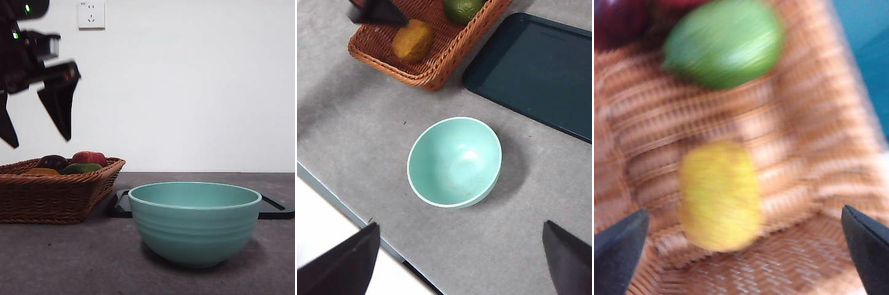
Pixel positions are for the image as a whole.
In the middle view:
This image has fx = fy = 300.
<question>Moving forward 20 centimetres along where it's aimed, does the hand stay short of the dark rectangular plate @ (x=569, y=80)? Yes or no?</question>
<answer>Yes</answer>
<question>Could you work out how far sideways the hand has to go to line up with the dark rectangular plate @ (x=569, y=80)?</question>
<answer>6 inches right</answer>
